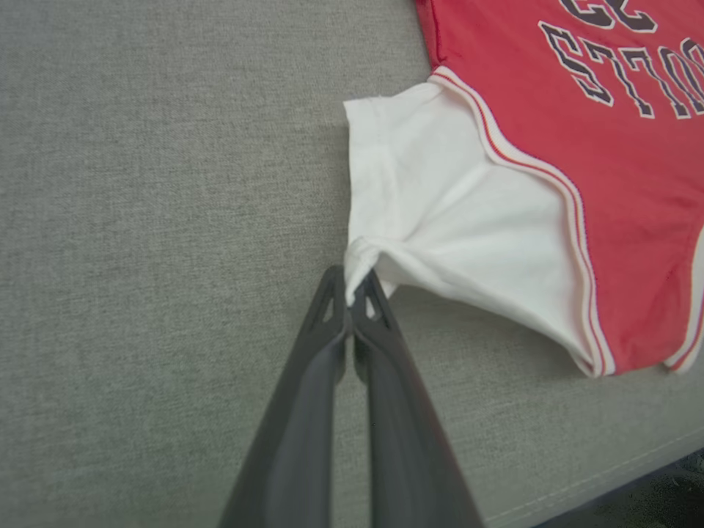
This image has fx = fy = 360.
From the camera, how far is the garment at (x=600, y=124) in inches? No need to be exact. Leave out the unit.
8
How do pixel (x=633, y=128) and pixel (x=590, y=458) compare, which is closer to the camera?
pixel (x=590, y=458)
How much distance separates the camera from pixel (x=514, y=308) in inches? No need to be exact. Leave out the unit.
6
What's the z-distance of pixel (x=523, y=213) from the camera in inches? No need to be exact. Leave out the unit.
6
Which would the camera see as farther away: pixel (x=57, y=102) or pixel (x=229, y=31)?
pixel (x=229, y=31)
Find the depth of pixel (x=193, y=348). Give it in inches. No need to be exact. Leave out the unit.
5
Taking depth into account, what's the distance between pixel (x=193, y=348) and pixel (x=229, y=31) in inches? No need to be exact. Leave out the unit.
6
